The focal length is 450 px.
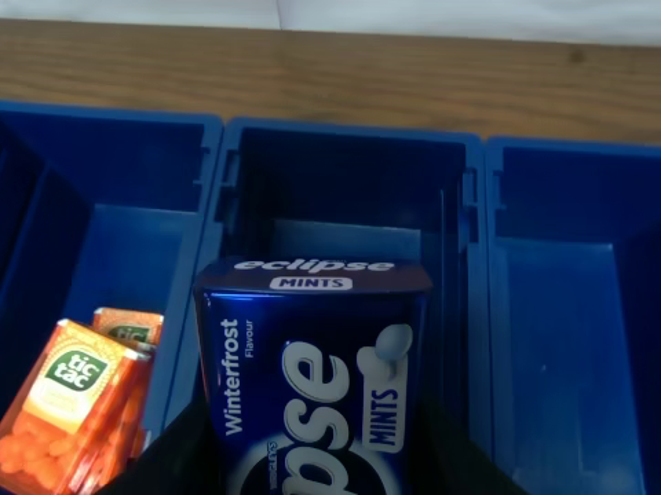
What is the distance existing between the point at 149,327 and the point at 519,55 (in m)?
0.274

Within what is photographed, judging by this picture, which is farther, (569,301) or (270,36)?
(270,36)

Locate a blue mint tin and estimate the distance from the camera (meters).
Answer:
(314,378), 0.065 meters

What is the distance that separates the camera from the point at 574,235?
23.0 cm

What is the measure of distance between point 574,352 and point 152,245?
22.1cm

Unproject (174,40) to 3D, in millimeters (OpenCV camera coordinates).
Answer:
(-103, -137, 299)

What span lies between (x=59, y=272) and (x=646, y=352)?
0.910ft

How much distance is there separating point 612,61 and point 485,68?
8.3 centimetres

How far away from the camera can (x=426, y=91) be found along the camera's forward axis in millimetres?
282

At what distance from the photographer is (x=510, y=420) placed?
0.444ft

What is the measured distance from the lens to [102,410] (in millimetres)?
168

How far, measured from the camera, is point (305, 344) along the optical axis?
6.5cm

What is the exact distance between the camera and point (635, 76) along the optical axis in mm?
285

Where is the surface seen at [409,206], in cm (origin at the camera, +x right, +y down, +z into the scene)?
(3.8, -2.0, 21.8)

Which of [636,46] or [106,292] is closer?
[106,292]

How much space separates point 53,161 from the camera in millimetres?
199

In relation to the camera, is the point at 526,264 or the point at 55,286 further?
the point at 526,264

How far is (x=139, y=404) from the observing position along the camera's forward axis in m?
0.181
